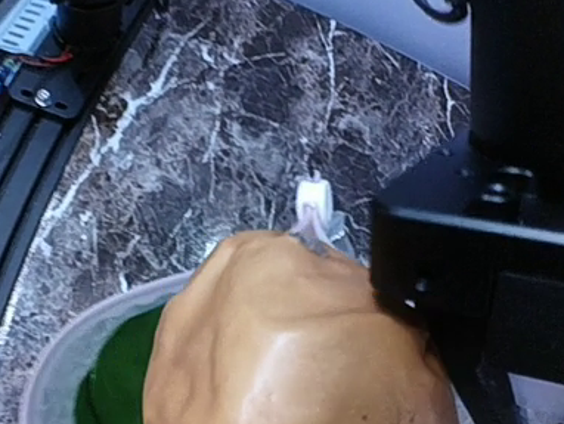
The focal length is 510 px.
The actual distance between point (347, 291) and the brown plastic potato at (303, 421) is close to 2 cm.
The depth of the brown plastic potato at (303, 421) is 6 cm.
Seen from the camera, point (270, 238) lies at a depth of 8 cm.
Looking through the camera, point (347, 291) is about 7 cm away.
The depth of point (30, 179) is 38 cm.
Comparing how far point (340, 132) and point (135, 142) are from the camera, the farther is point (340, 132).
